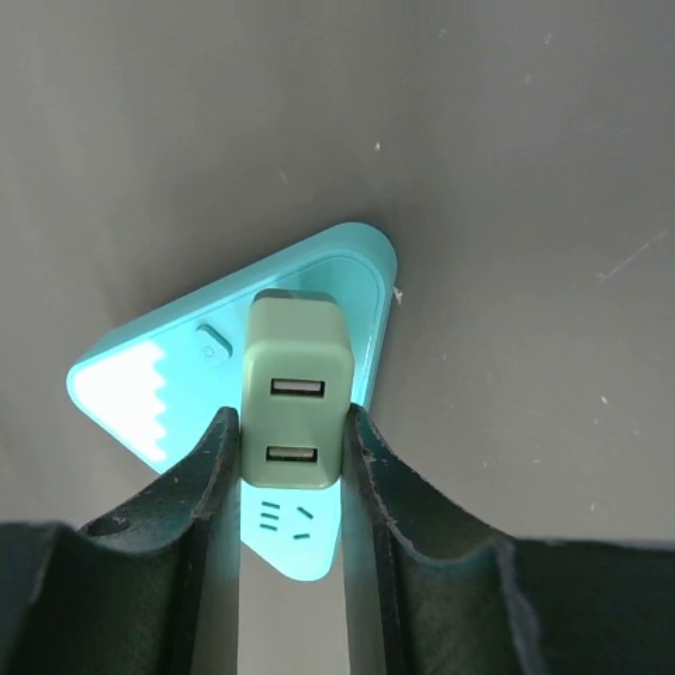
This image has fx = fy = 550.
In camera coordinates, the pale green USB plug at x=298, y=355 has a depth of 12.5 centimetres.
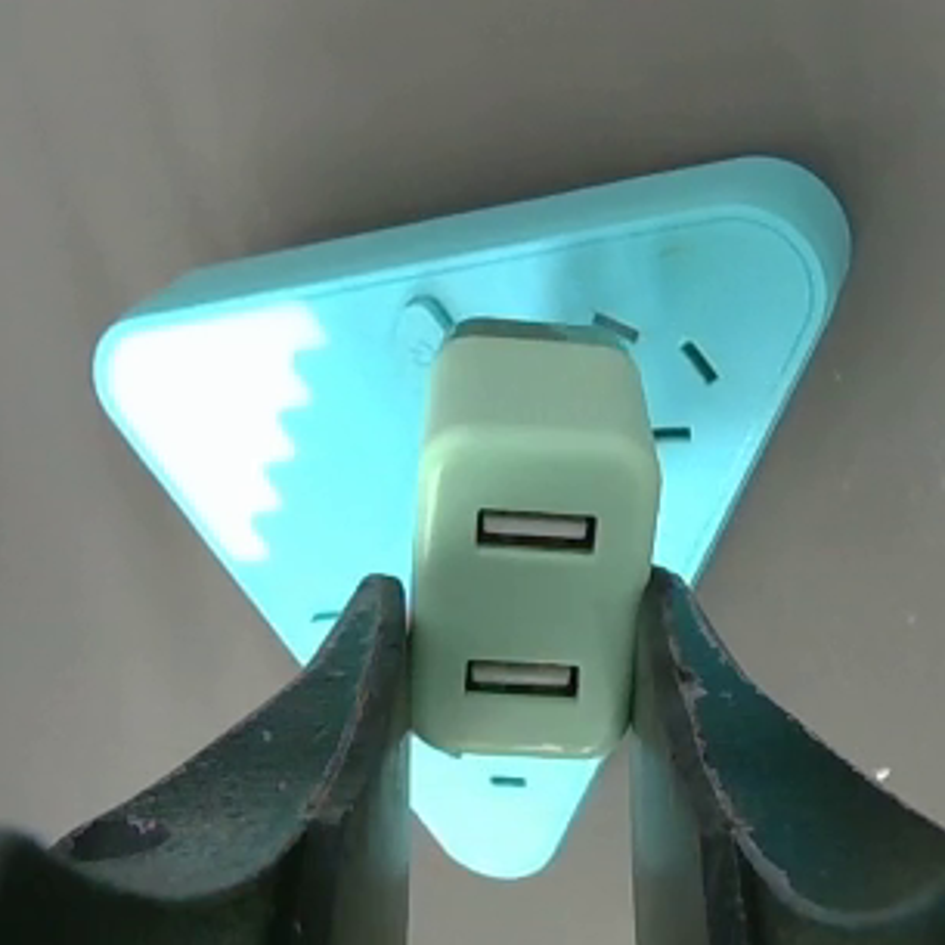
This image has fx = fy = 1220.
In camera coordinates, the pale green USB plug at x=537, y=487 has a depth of 12.7 centimetres.
